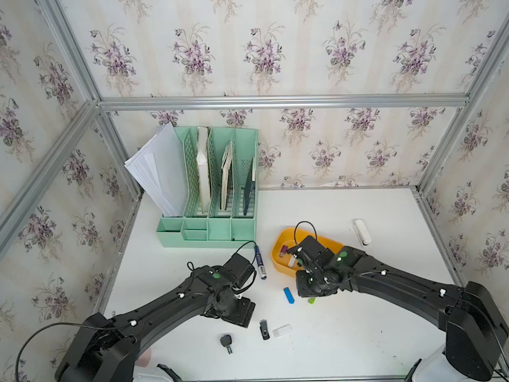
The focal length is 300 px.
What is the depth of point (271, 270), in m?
0.99
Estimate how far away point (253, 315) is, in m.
0.91
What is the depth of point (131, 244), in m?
1.06
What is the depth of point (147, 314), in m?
0.48
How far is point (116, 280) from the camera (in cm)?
97.5
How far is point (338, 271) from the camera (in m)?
0.59
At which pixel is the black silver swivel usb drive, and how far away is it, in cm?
(263, 324), 87.3 cm
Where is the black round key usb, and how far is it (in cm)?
(225, 340), 81.5 cm
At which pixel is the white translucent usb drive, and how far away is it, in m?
(283, 329), 0.867 m
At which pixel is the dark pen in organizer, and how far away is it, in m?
(245, 208), 1.122 m
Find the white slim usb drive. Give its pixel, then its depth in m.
(306, 324), 0.882 m
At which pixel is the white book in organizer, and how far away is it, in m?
(205, 202), 1.075 m
